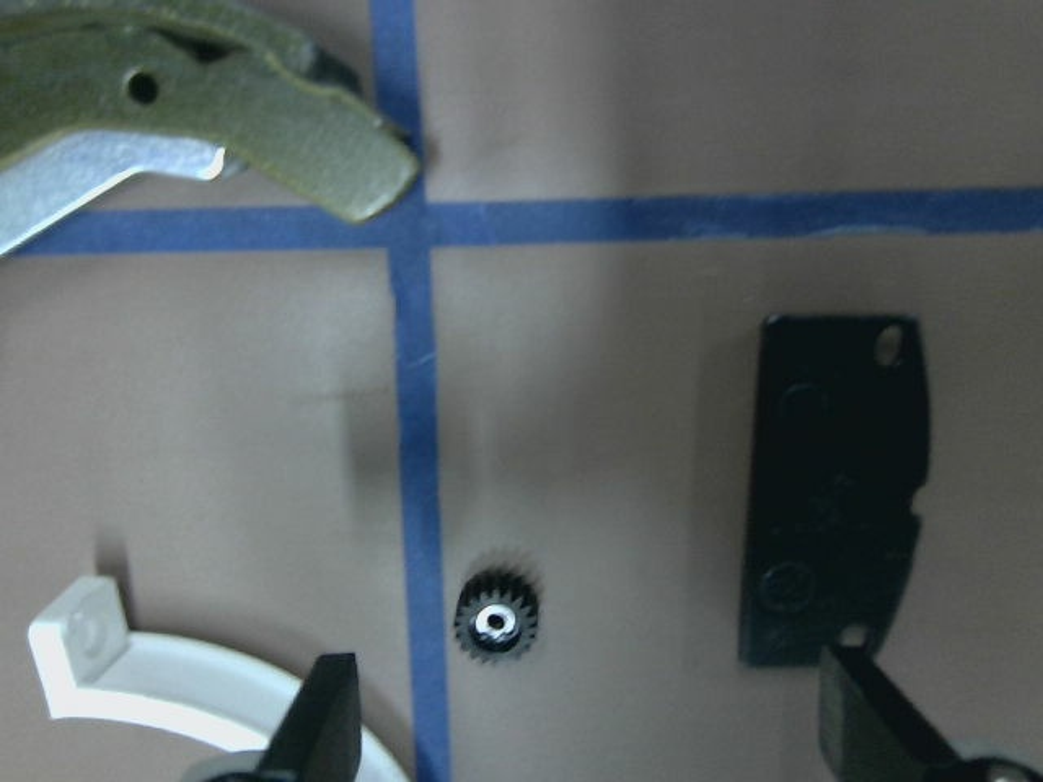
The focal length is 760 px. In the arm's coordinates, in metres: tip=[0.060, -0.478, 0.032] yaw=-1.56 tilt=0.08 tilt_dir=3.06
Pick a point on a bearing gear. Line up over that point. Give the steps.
Bearing gear: at (497, 606)
Spot straight below the gripper: (575, 581)
Error right in the image ≈ -0.020 m
Error up in the image ≈ -0.003 m
Image right, in the arm's axes = (cos(yaw), sin(yaw)) = (cos(-1.56), sin(-1.56)) = (0.011, -1.000)
Image up, in the arm's axes = (-sin(yaw), cos(yaw)) = (1.000, 0.011)
Move = error right * image right + error up * image up = -0.020 * (0.011, -1.000) + (-0.003) * (1.000, 0.011) = (-0.003, 0.020) m
Goal = tip + move = (0.060, -0.478) + (-0.003, 0.020) = (0.057, -0.458) m
Distance to move = sqrt((-0.003)^2 + 0.020^2) = 0.02022 m
Lined up already (within 0.02 m)? 0.02022 >= 0.02, so no
